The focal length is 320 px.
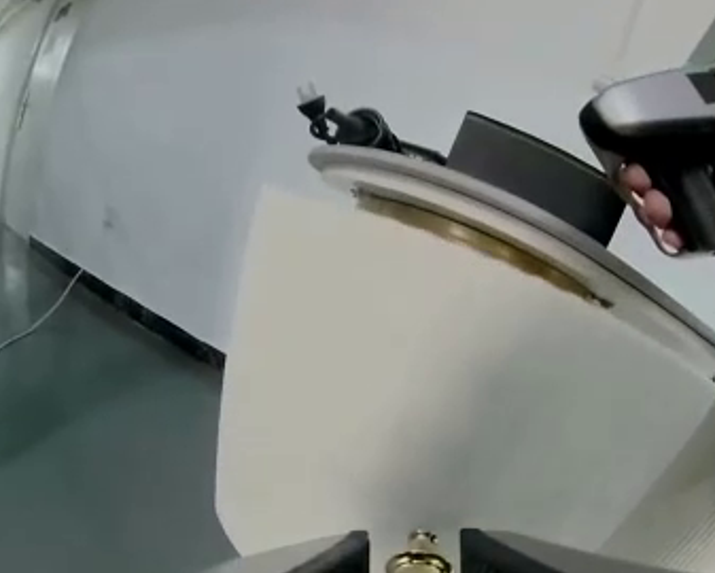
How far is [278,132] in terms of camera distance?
3.430 feet

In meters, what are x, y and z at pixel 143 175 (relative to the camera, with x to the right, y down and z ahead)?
(-0.907, -0.511, 1.304)

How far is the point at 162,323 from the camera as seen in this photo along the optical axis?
1289 millimetres

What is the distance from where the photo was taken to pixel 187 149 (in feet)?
3.93

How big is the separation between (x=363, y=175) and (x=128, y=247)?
1.46 metres

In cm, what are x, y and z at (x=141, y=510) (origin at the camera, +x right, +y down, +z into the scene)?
(-56.5, 50.5, 60.1)

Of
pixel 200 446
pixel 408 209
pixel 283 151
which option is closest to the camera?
pixel 408 209

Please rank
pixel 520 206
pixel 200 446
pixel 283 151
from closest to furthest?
1. pixel 520 206
2. pixel 200 446
3. pixel 283 151

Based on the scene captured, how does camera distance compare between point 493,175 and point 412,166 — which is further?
point 493,175

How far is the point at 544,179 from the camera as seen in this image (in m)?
0.32

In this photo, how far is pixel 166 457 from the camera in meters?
0.77

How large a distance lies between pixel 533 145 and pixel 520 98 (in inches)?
24.95

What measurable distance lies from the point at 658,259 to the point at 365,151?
84.2 centimetres

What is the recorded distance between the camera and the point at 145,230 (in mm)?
1304

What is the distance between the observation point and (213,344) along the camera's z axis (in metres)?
1.19

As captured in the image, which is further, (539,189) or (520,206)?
(539,189)

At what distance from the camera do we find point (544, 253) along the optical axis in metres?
0.26

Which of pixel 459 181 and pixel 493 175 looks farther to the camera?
pixel 493 175

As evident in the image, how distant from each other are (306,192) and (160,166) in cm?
72.7

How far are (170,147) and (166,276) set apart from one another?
0.51 meters

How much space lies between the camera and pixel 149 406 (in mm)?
931

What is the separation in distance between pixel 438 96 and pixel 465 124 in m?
0.64

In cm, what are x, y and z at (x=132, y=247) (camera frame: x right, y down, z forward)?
(-99.0, -21.7, 134.6)
